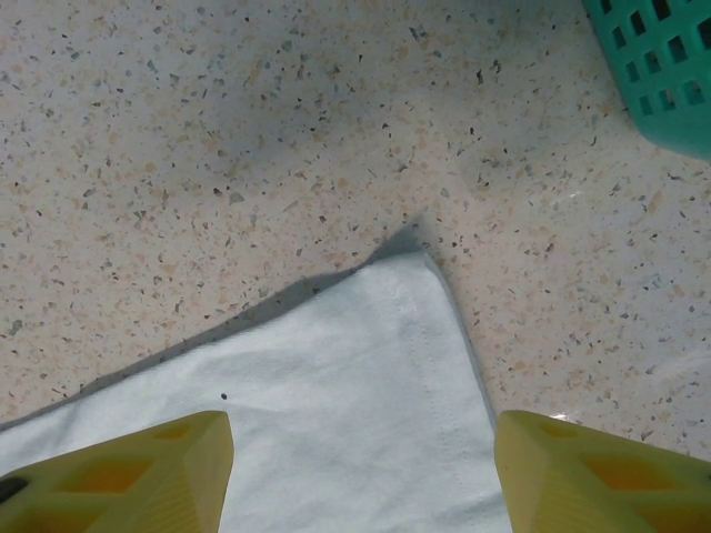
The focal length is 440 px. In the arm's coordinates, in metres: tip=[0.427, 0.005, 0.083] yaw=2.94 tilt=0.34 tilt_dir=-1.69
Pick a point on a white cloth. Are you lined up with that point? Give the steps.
White cloth: pixel (353, 404)
Spot straight below the gripper: (367, 342)
Gap right in the picture ≈ -0.005 m
Gap up in the picture ≈ -0.025 m
Picture right, in the arm's axes = (cos(yaw), sin(yaw)) = (cos(2.94), sin(2.94)) = (-0.980, 0.200)
Picture up, in the arm's axes = (-sin(yaw), cos(yaw)) = (-0.200, -0.980)
Move = gap right × picture right + gap up × picture up = -0.005 × (-0.980, 0.200) + (-0.025) × (-0.200, -0.980) = (0.010, 0.024) m
Goal = tip + move = (0.427, 0.005) + (0.010, 0.024) = (0.437, 0.029) m
Distance to move = √(0.010² + 0.024²) = 0.026 m
Lined up (within 0.02 m)? 0.026 ≥ 0.02, so no
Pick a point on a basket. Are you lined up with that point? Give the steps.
Basket: pixel (656, 41)
Spot straight below the gripper: (367, 342)
Gap right in the picture ≈ 0.073 m
Gap up in the picture ≈ 0.088 m
Picture right, in the arm's axes = (cos(yaw), sin(yaw)) = (cos(2.94), sin(2.94)) = (-0.980, 0.200)
Picture up, in the arm's axes = (-sin(yaw), cos(yaw)) = (-0.200, -0.980)
Move = gap right × picture right + gap up × picture up = 0.073 × (-0.980, 0.200) + 0.088 × (-0.200, -0.980) = (-0.089, -0.072) m
Goal = tip + move = (0.427, 0.005) + (-0.089, -0.072) = (0.338, -0.067) m
Distance to move = √((-0.089)² + (-0.072)²) = 0.114 m
Lined up (within 0.02 m)? 0.114 ≥ 0.02, so no
